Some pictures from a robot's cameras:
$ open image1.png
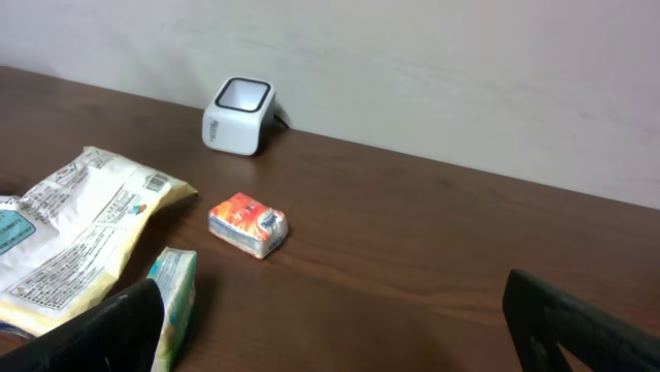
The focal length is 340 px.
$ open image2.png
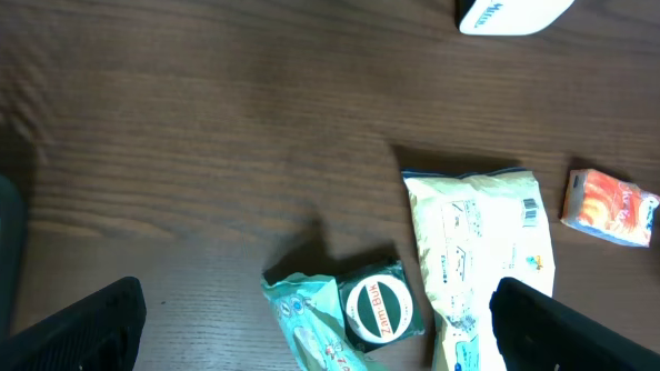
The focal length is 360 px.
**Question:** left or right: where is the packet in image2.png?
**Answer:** Right.

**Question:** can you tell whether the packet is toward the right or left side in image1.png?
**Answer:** Left.

